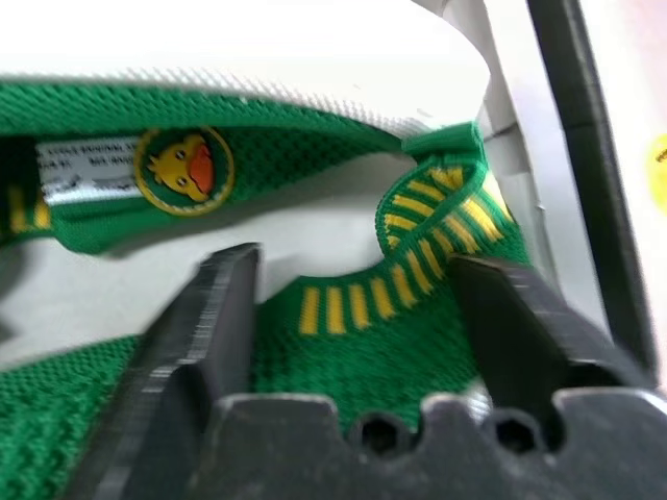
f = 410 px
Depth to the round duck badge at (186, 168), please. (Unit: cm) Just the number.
11.4
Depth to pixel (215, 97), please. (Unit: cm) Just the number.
8.0
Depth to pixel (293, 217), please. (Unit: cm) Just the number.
13.2
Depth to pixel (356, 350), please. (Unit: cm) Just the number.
10.0
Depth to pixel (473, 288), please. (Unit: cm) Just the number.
9.4
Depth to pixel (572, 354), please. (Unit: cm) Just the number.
6.1
